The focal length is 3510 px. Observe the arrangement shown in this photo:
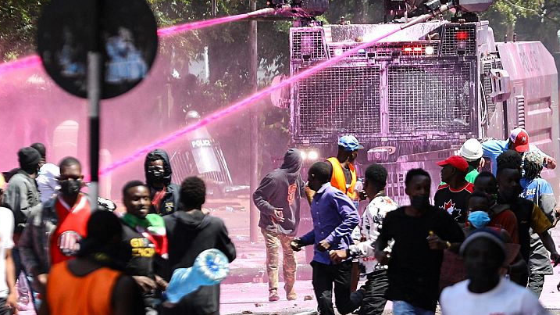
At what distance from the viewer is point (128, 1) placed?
15.2 meters

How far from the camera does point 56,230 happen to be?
21.1 m

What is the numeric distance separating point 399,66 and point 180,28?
70.6 feet

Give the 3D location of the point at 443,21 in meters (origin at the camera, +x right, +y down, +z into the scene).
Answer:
(2.19, -1.82, 47.04)

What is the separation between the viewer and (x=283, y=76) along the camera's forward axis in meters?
62.6

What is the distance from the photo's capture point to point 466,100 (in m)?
46.5

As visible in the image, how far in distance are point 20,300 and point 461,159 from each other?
11.4 m

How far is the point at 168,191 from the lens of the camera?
24.2 m

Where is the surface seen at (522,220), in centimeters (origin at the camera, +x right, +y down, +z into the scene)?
(180, 47, 2602)

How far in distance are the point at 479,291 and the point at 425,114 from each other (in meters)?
33.3

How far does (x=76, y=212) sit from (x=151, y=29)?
20.6 feet

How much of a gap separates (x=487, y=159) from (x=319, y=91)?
12861mm

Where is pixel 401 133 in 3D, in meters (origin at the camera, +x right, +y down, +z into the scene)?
(1.63, -0.33, 47.11)

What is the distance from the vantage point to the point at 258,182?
2598 inches

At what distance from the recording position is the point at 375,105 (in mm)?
47446

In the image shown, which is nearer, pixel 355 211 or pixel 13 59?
pixel 355 211

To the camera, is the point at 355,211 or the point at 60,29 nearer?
the point at 60,29

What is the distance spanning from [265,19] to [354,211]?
50909 mm

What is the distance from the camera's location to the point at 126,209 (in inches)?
812

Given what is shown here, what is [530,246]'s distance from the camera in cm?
2765

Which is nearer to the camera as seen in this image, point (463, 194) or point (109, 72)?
point (109, 72)

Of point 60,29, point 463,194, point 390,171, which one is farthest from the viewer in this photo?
point 390,171

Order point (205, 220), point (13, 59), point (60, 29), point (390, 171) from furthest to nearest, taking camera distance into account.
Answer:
1. point (13, 59)
2. point (390, 171)
3. point (205, 220)
4. point (60, 29)
